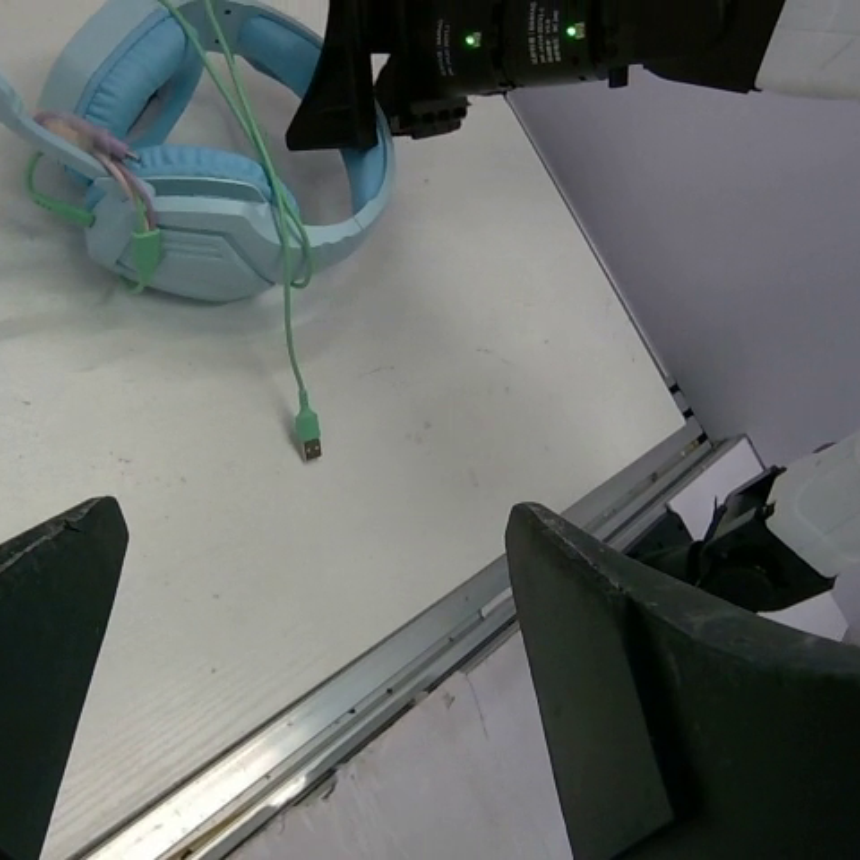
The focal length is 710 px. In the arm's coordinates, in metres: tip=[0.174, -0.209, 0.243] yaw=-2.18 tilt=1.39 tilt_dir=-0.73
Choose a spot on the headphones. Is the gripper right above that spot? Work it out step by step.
Headphones: pixel (210, 215)
Spot straight below the gripper: (49, 661)
Error right in the picture ≈ 0.017 m
Error up in the picture ≈ 0.205 m
Picture right, in the arm's axes = (cos(yaw), sin(yaw)) = (cos(-2.18), sin(-2.18)) = (-0.572, -0.820)
Picture up, in the arm's axes = (-sin(yaw), cos(yaw)) = (0.820, -0.572)
Move = error right × picture right + error up × picture up = 0.017 × (-0.572, -0.820) + 0.205 × (0.820, -0.572) = (0.158, -0.131) m
New position = tip + move = (0.174, -0.209) + (0.158, -0.131) = (0.332, -0.340) m
Distance to move = √(0.158² + (-0.131)²) = 0.205 m
Lined up (within 0.02 m)? 0.205 ≥ 0.02, so no
